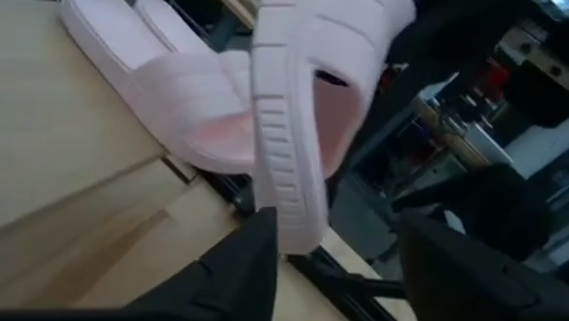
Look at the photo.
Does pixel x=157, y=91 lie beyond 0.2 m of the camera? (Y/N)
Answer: Y.
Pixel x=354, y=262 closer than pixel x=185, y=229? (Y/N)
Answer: N.
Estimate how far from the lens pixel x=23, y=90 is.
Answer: 0.305 m.
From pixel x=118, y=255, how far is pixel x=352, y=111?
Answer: 0.364 m.
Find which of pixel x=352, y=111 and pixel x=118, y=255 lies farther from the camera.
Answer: Pixel x=118, y=255.
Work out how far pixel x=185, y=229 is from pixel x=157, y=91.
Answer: 0.235 m.
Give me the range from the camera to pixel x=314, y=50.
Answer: 0.155 m.
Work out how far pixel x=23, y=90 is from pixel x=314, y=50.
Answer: 0.251 m.
